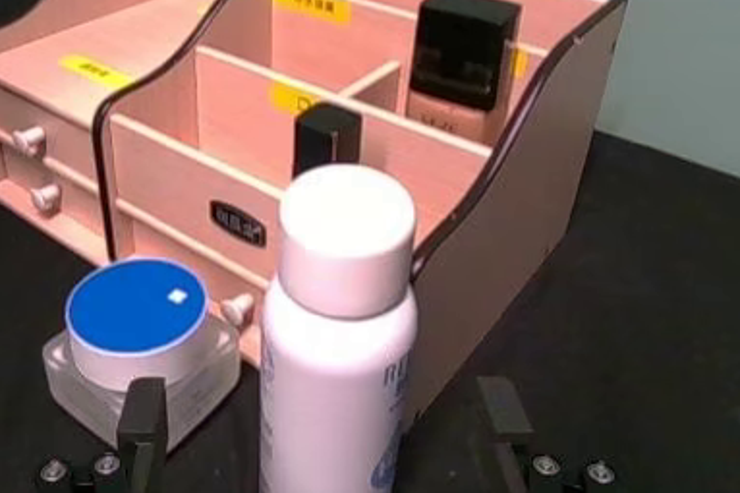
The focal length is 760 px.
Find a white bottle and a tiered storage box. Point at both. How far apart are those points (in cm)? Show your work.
White bottle: at (335, 374), depth ≈ 19.7 cm
Tiered storage box: at (85, 24), depth ≈ 45.1 cm
Gap across the image ≈ 18.9 cm
Depth gap = 45.1 − 19.7 = 25.4 cm
Distance = √(gap across the image² + depth gap²) = √(18.9² + 25.4²) = 31.7 cm
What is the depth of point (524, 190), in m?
0.319
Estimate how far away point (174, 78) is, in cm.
36.7
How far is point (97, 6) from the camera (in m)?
0.455
